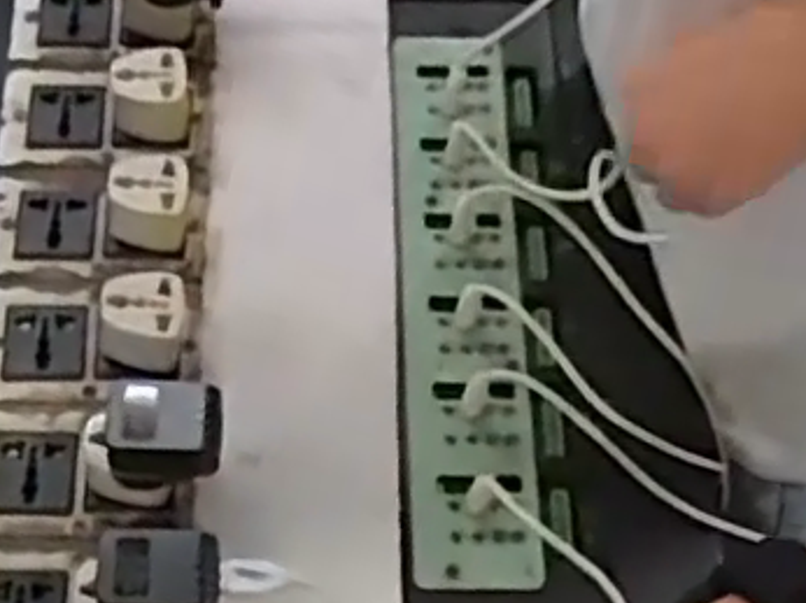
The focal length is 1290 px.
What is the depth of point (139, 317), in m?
0.60
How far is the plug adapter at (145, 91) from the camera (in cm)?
67.0
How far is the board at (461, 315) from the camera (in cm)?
64.3
